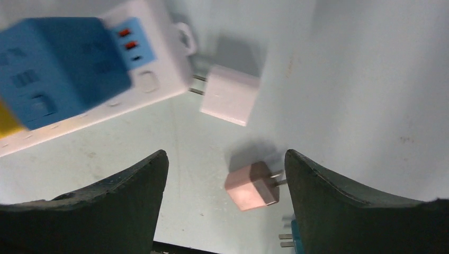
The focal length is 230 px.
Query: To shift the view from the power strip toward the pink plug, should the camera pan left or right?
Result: right
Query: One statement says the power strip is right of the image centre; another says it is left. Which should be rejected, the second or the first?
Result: the first
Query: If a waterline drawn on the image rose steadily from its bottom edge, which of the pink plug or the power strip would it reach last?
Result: the power strip
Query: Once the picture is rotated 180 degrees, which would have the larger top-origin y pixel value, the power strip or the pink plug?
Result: the power strip
